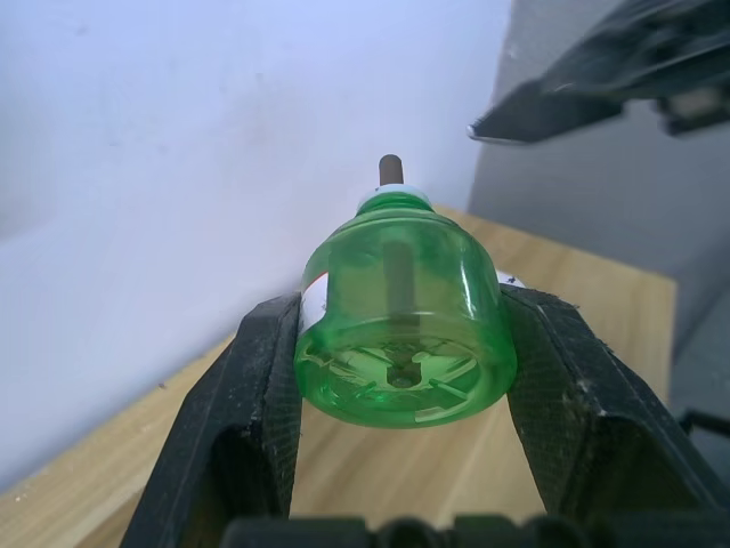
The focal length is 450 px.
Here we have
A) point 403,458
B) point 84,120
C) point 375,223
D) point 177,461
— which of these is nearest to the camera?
point 177,461

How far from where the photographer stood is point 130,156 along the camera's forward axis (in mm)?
227

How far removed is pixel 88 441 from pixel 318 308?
0.832 ft

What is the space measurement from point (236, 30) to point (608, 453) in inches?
10.75

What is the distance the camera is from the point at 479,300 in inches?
3.14

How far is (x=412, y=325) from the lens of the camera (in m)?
0.07

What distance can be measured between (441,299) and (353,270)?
0.67 inches

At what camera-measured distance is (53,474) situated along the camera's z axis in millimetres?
241

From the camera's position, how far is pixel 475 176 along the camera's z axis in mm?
711

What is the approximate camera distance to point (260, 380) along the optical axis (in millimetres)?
66

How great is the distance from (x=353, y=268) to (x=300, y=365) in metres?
0.02

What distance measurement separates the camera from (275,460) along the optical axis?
0.07 metres

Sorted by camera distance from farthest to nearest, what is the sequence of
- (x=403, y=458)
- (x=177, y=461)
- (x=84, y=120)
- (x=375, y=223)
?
(x=403, y=458)
(x=84, y=120)
(x=375, y=223)
(x=177, y=461)

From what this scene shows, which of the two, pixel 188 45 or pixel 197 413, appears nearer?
pixel 197 413

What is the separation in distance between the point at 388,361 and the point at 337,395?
0.051 ft

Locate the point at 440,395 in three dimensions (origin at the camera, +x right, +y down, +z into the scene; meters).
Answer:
(0.015, 0.024, 0.089)

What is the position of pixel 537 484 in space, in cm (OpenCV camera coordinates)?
(3.0, 3.7, 7.7)

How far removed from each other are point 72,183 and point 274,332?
18.5cm

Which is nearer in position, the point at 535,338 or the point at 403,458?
the point at 535,338

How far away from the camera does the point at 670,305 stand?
419 mm

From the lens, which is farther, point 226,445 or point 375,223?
point 375,223

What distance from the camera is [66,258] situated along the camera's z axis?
0.22m

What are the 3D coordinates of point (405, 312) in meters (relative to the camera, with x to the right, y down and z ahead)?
(0.007, 0.006, 0.073)
